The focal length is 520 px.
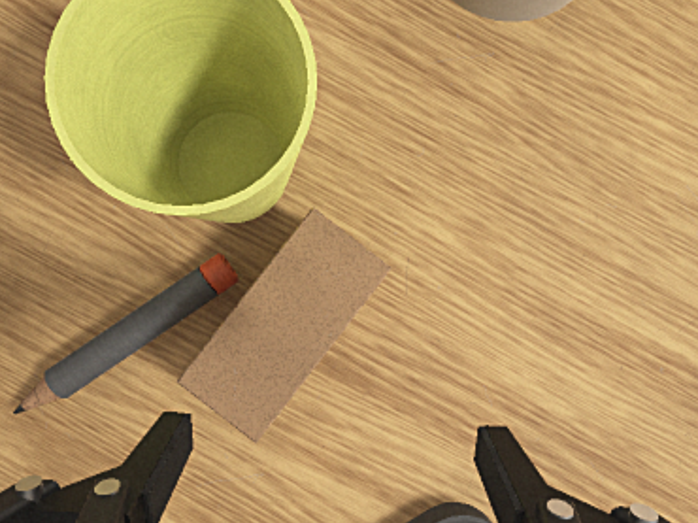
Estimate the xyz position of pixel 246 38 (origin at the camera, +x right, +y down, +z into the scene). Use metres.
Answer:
(-0.042, -0.090, 0.213)

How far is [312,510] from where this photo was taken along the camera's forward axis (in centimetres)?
27.3

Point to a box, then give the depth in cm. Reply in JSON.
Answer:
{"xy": [283, 325], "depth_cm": 22.8}

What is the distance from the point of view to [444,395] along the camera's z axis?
283 millimetres

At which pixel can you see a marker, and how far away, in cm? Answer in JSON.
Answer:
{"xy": [132, 333], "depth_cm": 25.5}

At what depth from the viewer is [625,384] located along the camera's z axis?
29.2cm

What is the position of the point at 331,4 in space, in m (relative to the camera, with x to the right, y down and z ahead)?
(-0.011, -0.141, 0.294)

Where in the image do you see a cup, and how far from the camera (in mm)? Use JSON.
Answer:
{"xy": [183, 84], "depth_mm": 244}

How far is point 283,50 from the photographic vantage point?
198 mm

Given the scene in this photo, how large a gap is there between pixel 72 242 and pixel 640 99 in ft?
1.062

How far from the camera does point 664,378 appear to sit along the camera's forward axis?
0.294m

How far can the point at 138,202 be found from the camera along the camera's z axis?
0.550ft

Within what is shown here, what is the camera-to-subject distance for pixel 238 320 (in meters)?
0.227

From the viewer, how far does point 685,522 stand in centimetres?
28.9
